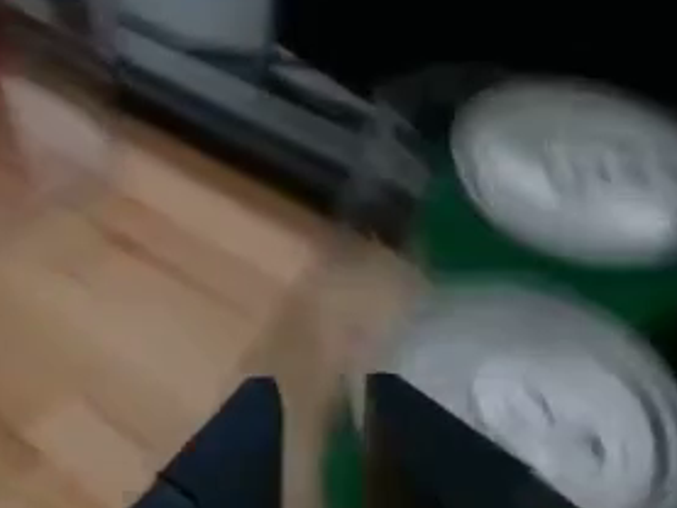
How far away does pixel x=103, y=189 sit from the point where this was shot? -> 361 mm.
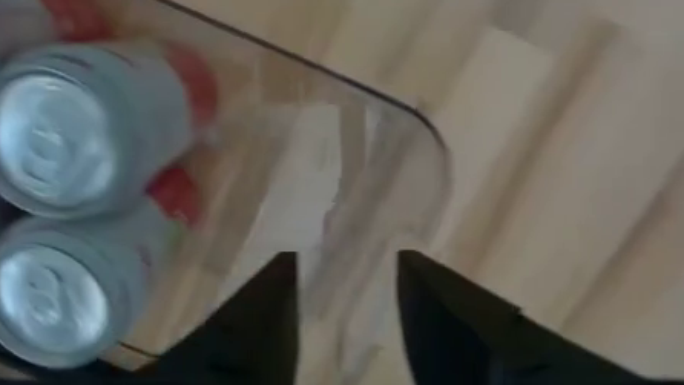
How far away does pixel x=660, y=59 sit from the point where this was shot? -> 275 mm.
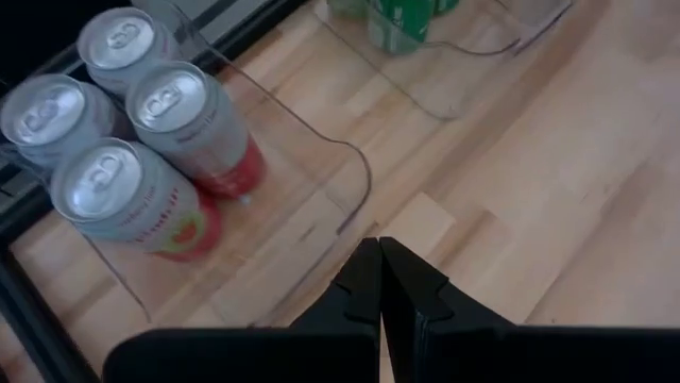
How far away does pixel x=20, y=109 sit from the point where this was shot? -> 222 mm.
